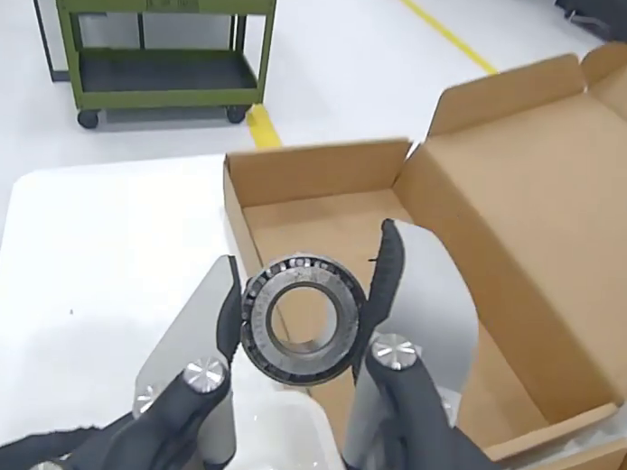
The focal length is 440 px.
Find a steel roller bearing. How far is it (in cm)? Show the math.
Pixel: (320, 360)
Edges: (286, 384), (313, 255)
Size in the image = sqrt((313 - 286)^2 + (384 - 255)^2) = 132 px
Actual size: about 3.6 cm
Distance from the camera = focal length * actual size / size in the image = 440 * 3.6 / 132 = 12.0 cm
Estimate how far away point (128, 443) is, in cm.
7.3
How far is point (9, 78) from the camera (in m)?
1.64
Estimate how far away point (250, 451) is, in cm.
31.0
